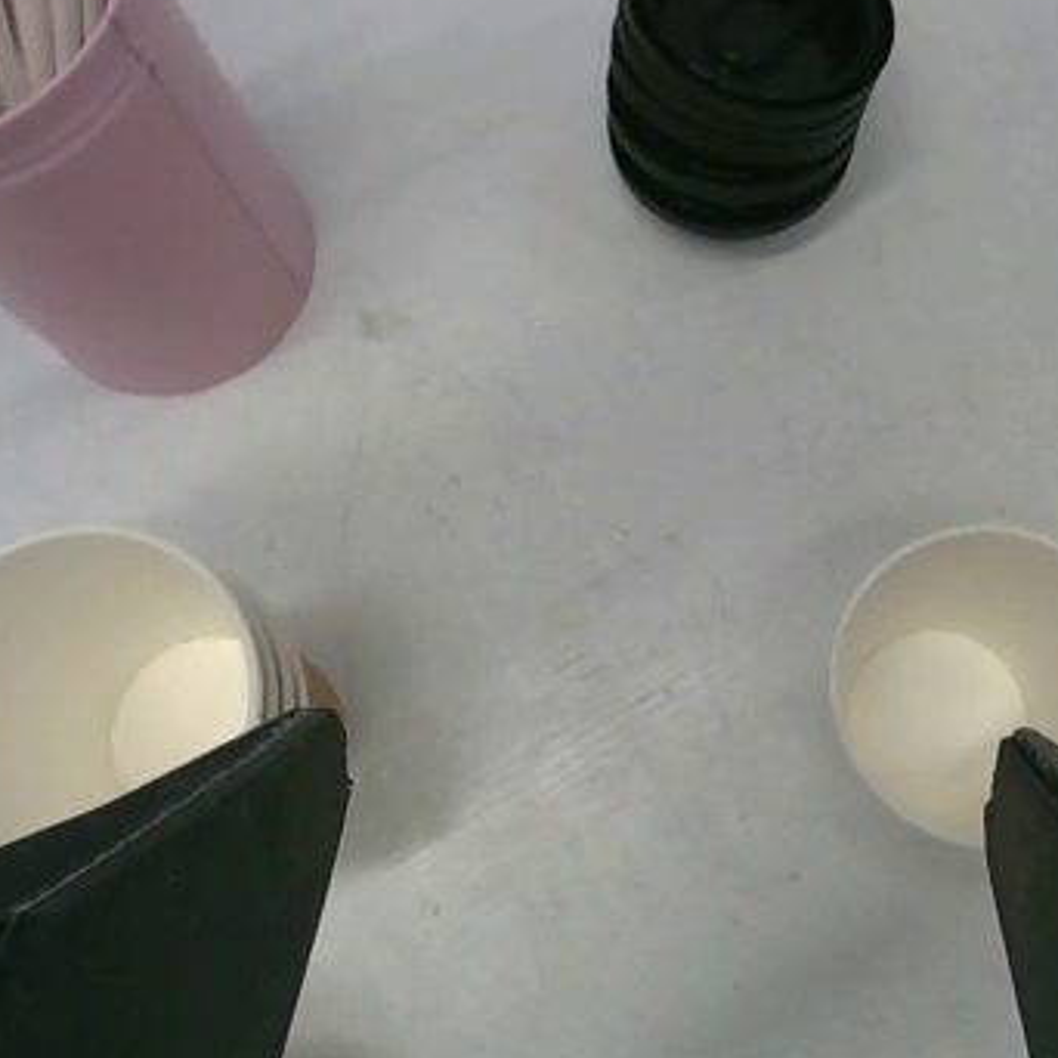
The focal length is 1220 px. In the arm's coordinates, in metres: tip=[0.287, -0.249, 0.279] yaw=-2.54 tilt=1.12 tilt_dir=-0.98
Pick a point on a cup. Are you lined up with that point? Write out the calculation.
Cup: pixel (994, 682)
Spot straight below the gripper: (685, 845)
Offset right in the picture ≈ 0.105 m
Offset up in the picture ≈ 0.055 m
Picture right, in the arm's axes = (cos(yaw), sin(yaw)) = (cos(-2.54), sin(-2.54)) = (-0.824, -0.566)
Picture up, in the arm's axes = (-sin(yaw), cos(yaw)) = (0.566, -0.824)
Move = offset right × picture right + offset up × picture up = 0.105 × (-0.824, -0.566) + 0.055 × (0.566, -0.824) = (-0.055, -0.105) m
Target = tip + move = (0.287, -0.249) + (-0.055, -0.105) = (0.232, -0.354) m
Distance to move = √((-0.055)² + (-0.105)²) = 0.119 m
Lined up (within 0.02 m)? 0.119 ≥ 0.02, so no
